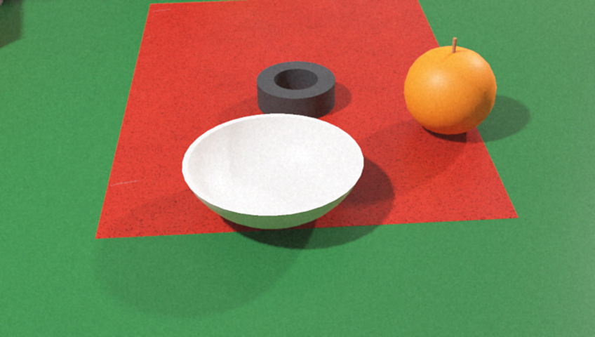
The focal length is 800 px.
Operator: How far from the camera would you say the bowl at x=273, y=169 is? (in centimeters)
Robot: Around 51.1cm
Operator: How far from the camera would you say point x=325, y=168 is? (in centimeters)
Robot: Around 50.0cm
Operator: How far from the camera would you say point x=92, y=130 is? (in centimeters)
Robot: Around 56.1cm
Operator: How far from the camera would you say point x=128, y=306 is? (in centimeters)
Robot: Around 41.7cm
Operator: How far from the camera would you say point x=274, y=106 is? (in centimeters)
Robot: Around 56.3cm
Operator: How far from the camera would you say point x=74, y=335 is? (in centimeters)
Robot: Around 40.0cm
